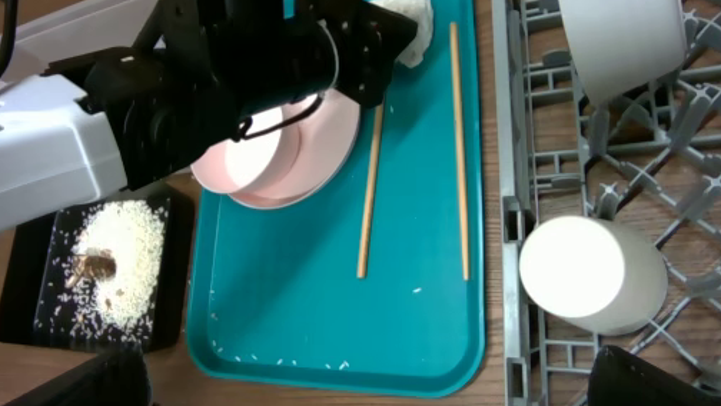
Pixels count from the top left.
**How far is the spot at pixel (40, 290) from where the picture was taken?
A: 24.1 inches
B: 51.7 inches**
A

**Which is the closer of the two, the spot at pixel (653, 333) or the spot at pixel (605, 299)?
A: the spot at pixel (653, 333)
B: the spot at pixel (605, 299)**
B

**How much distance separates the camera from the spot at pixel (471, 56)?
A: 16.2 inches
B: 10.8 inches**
A

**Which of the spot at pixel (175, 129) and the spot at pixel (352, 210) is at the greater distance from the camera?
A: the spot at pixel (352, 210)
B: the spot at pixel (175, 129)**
A

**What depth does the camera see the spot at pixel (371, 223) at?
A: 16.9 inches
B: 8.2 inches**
A

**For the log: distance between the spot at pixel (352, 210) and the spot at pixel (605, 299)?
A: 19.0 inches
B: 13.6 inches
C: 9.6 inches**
C

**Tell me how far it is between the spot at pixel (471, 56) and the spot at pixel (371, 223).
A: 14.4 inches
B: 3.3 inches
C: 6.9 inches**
C

